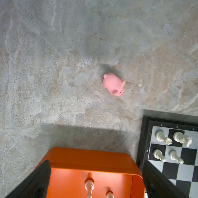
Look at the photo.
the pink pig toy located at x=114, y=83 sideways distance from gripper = right by 3.5 centimeters
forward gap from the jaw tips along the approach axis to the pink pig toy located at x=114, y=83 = 13.1 centimeters
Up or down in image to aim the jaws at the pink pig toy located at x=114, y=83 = up
